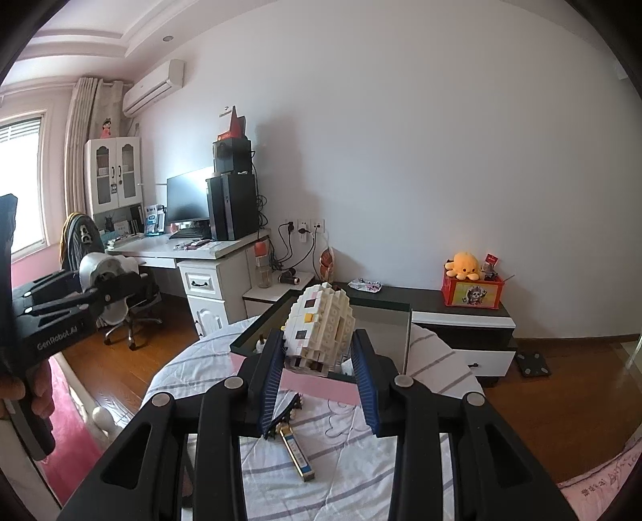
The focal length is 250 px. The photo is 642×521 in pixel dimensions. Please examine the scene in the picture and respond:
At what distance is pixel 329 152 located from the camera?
4.225ft

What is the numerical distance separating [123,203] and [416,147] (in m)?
2.413

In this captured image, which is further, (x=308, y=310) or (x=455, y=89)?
(x=455, y=89)

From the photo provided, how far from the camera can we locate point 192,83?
136.8 centimetres

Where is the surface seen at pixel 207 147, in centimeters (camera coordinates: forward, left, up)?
(152.1, 80.1, 93.6)

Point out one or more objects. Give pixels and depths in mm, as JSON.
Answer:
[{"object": "flat blue-and-yellow packet", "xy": [297, 453], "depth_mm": 233}]

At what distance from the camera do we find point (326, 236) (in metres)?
1.462

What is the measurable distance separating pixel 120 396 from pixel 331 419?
151.2 centimetres

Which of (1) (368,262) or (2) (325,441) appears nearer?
(2) (325,441)

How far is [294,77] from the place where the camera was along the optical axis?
1173mm

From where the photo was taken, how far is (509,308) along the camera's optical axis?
1.217 meters

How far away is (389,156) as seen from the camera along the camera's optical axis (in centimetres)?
119.4

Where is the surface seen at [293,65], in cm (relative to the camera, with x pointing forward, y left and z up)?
(114.1, 14.1, 132.7)

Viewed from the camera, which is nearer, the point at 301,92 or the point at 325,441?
the point at 325,441

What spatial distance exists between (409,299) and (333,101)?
1.208 meters

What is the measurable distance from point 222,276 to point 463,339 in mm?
1229

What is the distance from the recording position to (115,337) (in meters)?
1.564

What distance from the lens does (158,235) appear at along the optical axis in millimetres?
1804
